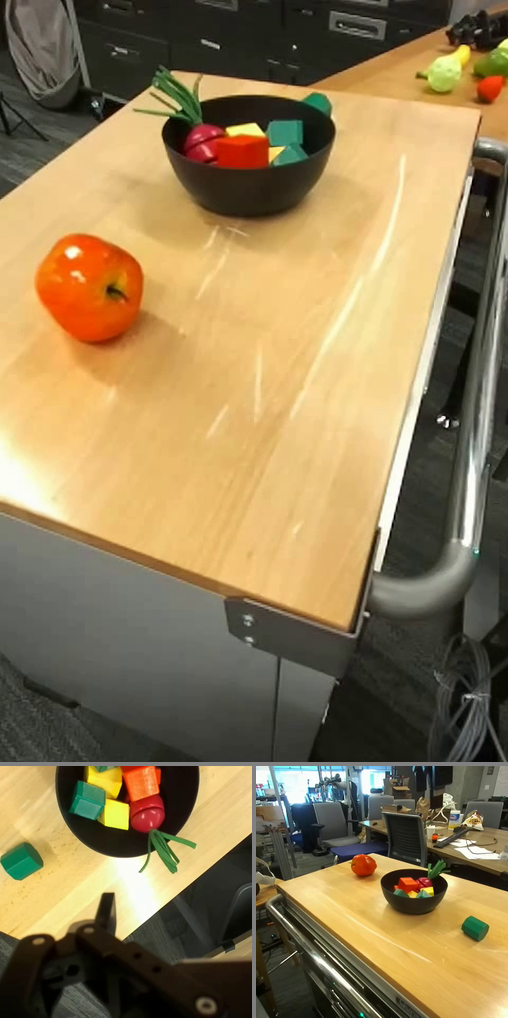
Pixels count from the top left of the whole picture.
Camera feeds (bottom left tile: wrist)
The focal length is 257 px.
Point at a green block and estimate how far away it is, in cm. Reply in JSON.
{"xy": [21, 860], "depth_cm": 33.5}
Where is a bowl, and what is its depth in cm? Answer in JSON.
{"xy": [113, 844], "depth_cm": 34.6}
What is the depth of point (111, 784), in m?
0.315
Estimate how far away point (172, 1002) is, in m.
0.069
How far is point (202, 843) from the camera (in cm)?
45.4
